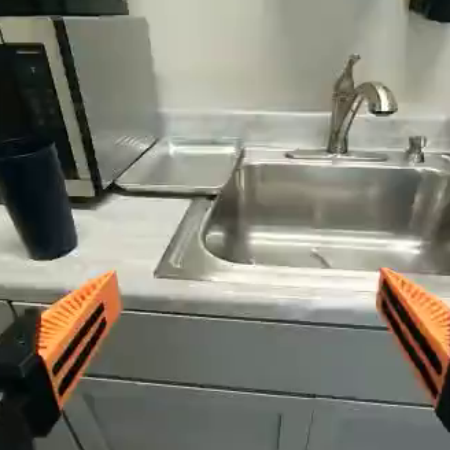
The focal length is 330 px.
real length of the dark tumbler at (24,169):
18cm
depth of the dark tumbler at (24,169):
41cm
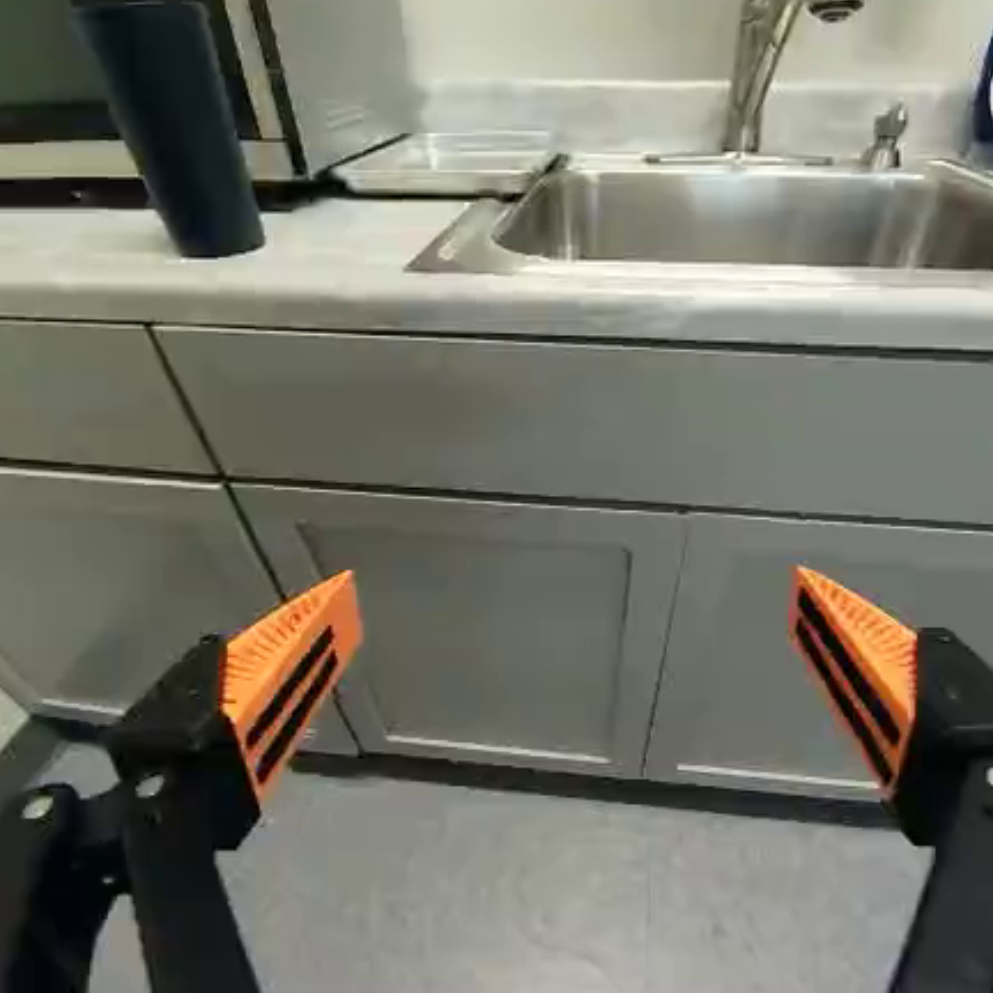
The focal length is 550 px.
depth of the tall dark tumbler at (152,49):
36cm
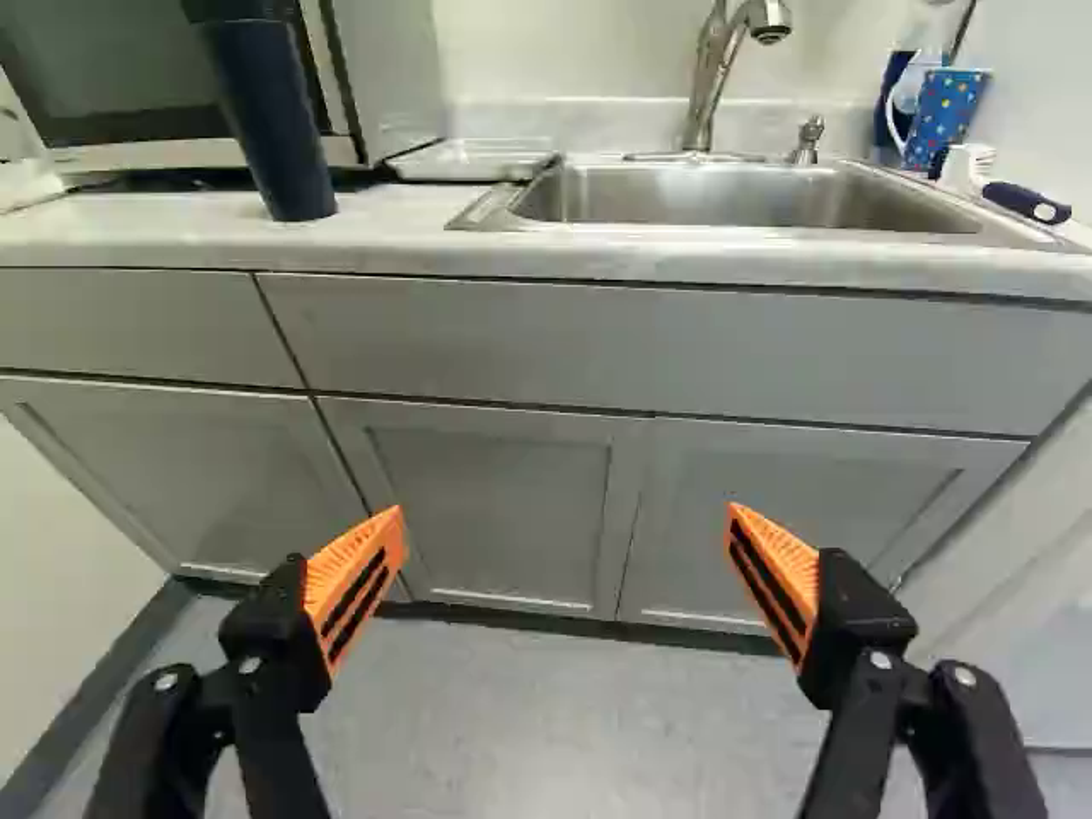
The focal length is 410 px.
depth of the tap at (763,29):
49cm
